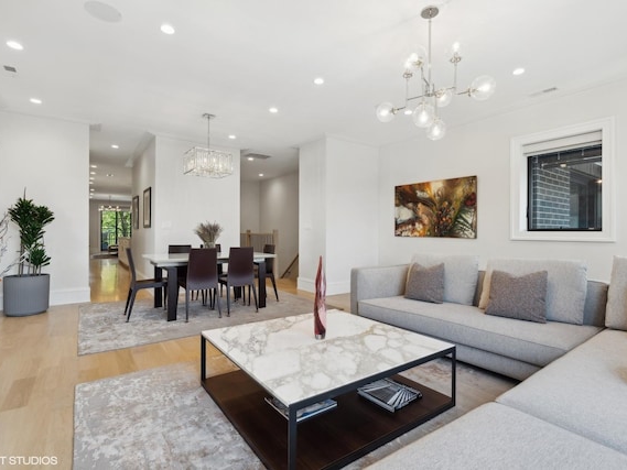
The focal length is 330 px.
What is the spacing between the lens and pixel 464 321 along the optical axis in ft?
8.39

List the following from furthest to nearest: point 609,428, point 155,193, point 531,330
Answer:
point 155,193 > point 531,330 > point 609,428

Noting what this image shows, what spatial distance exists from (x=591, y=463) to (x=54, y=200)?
6251 mm

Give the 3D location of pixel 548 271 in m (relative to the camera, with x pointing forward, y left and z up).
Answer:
(2.64, -1.89, -0.29)

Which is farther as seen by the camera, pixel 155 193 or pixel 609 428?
pixel 155 193

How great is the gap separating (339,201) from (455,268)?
311 cm

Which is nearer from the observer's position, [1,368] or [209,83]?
[1,368]

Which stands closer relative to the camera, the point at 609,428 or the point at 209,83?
the point at 609,428

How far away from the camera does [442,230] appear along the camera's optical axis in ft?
17.7

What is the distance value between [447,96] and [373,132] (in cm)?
327

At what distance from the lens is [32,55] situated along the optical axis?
3.25m

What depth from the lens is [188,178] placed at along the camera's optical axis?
624cm

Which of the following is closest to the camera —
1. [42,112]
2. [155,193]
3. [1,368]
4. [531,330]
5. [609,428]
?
[609,428]

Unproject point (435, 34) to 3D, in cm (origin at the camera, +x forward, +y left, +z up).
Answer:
(284, -105, 172)

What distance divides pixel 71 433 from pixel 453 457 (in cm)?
196

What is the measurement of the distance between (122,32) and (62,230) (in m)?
3.49

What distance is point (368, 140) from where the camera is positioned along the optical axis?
6.17 metres

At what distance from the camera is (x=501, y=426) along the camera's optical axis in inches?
44.6

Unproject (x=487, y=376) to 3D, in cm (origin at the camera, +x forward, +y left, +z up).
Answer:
(245, -130, -106)

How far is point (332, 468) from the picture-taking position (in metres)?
1.44

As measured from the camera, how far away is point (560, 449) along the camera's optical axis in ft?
3.30

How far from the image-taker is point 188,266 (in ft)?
13.7

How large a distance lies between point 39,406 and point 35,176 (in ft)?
13.4
